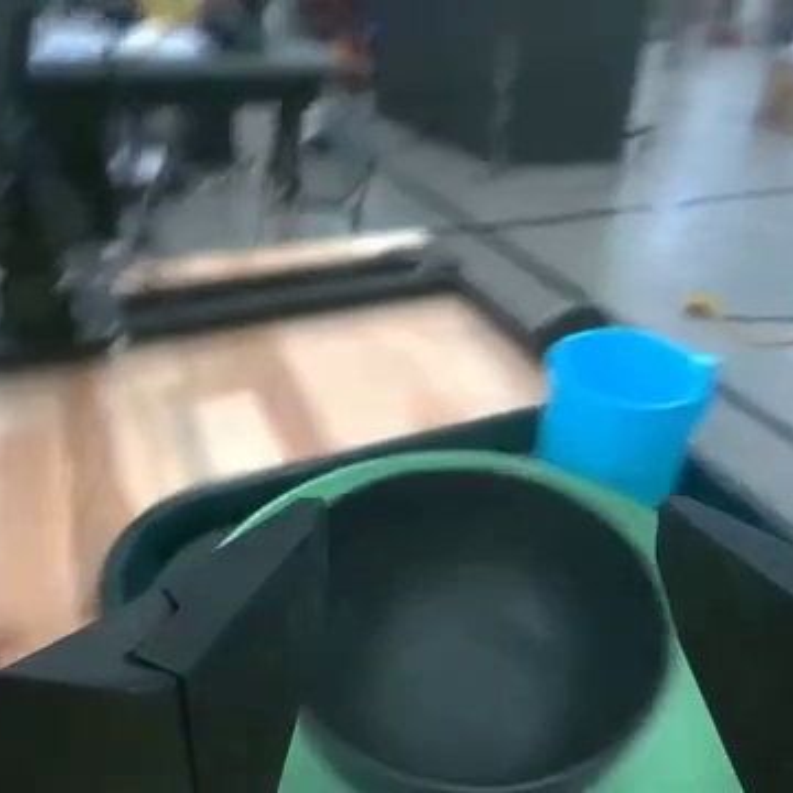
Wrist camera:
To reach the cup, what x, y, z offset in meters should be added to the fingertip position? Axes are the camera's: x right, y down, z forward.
(0.094, -0.014, 0.263)
